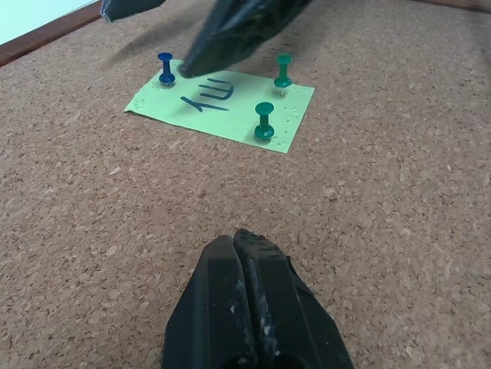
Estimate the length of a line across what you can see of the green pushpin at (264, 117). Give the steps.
Real size ≈ 1.4 cm
Opposite edges: (264, 102), (264, 139)
Size in the image = 139 − 102 = 37 px
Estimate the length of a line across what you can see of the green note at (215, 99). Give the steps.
Real size ≈ 7.5 cm
Opposite edges: (147, 83), (301, 121)
Size in the image = √((301 − 147)² + (121 − 83)²) = 159 px
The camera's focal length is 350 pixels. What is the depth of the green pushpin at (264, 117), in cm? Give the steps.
Distance from the camera = focal length × real size ÷ size in the image = 350 × 1.4 ÷ 37 = 13.2 cm
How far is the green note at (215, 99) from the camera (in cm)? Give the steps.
Distance from the camera = focal length × real size ÷ size in the image = 350 × 7.5 ÷ 159 = 16.5 cm
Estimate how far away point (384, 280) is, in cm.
10.1
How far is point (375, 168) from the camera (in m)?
0.130
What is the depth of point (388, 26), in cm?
20.3
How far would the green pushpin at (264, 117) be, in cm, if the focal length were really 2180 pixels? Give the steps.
Distance from the camera = focal length × real size ÷ size in the image = 2180 × 1.4 ÷ 37 = 82.5 cm
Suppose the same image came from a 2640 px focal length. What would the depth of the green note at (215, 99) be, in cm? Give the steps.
Distance from the camera = focal length × real size ÷ size in the image = 2640 × 7.5 ÷ 159 = 124.5 cm
